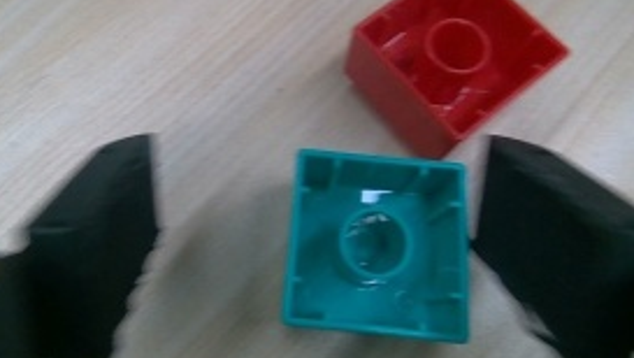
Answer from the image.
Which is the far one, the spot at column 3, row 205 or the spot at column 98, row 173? The spot at column 3, row 205.
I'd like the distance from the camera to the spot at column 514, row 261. Roughly 8.6 cm.
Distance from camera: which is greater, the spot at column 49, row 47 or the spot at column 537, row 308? The spot at column 49, row 47.
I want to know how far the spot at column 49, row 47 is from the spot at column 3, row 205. Roughly 4.2 cm.
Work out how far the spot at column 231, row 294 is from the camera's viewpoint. Roughly 11.1 cm.
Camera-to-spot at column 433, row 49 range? Roughly 10.8 cm.
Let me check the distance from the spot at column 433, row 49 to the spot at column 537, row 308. Roughly 5.5 cm.
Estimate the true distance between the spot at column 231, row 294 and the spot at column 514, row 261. Roughly 5.8 cm.
